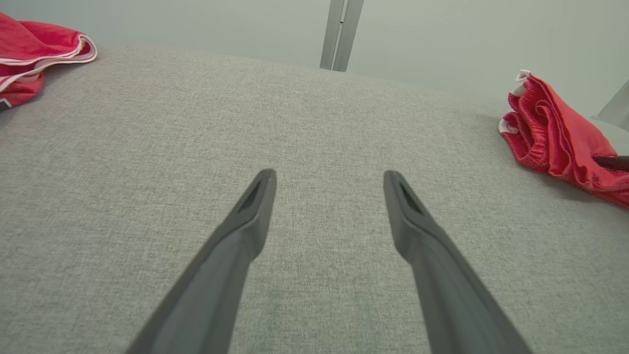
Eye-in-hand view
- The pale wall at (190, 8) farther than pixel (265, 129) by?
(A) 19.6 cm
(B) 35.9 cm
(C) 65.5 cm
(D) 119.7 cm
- B
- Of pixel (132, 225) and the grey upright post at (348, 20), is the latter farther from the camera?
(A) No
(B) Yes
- B
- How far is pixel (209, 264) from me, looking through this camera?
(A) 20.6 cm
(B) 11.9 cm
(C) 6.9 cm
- C
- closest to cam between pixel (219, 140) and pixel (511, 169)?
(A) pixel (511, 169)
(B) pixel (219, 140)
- B
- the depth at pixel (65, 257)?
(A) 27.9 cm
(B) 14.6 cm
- B
